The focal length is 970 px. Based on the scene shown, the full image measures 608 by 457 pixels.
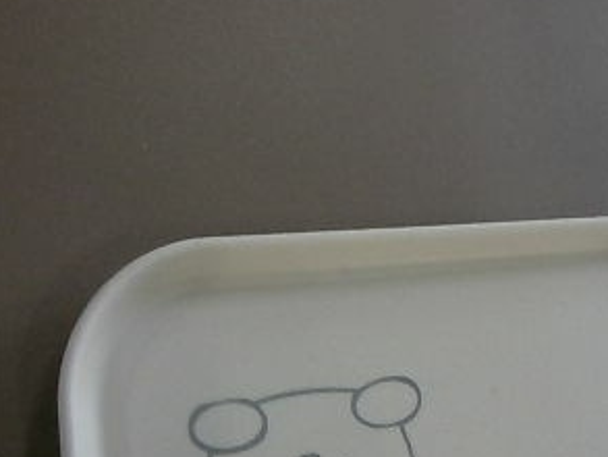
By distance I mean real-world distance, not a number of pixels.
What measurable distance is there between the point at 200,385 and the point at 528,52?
0.483 ft

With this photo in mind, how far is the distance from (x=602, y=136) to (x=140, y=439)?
16.8 cm

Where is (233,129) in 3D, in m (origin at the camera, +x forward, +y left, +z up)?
(0.257, 0.018, 0.026)

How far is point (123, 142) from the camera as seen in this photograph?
0.810 feet

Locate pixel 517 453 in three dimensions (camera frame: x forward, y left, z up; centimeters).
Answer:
(25.5, -5.6, -6.0)

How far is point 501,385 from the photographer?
260mm

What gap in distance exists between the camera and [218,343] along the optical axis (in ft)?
0.781

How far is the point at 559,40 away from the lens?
30.5 cm

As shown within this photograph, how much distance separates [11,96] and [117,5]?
0.038 m

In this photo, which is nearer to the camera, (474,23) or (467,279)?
(467,279)

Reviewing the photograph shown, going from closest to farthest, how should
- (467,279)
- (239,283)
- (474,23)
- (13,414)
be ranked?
1. (13,414)
2. (239,283)
3. (467,279)
4. (474,23)

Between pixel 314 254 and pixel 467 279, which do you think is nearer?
pixel 314 254

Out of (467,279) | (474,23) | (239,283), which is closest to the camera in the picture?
(239,283)

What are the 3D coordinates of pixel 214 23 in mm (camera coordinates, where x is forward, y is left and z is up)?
(265, 24, 56)

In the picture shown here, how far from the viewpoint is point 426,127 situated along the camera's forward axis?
0.278 metres

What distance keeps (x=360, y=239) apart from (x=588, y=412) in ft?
0.273

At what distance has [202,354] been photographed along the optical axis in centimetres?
23.6

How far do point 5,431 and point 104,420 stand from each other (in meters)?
0.020

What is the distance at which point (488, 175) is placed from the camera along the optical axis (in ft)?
0.918

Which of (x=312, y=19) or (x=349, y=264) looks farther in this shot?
(x=312, y=19)

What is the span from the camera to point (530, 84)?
11.63 inches

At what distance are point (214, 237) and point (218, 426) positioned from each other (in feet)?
0.151

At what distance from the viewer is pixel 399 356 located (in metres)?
0.253
